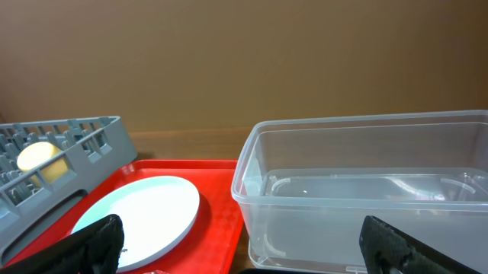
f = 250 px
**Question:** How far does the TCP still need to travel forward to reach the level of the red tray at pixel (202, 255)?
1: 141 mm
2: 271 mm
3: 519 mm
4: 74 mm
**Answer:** 1

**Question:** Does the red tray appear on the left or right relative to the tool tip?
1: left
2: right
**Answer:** 1

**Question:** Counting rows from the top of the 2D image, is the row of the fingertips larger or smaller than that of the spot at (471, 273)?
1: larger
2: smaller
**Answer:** 2

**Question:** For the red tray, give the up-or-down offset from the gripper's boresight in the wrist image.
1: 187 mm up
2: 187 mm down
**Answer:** 2

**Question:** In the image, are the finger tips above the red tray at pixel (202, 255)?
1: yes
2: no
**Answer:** 1

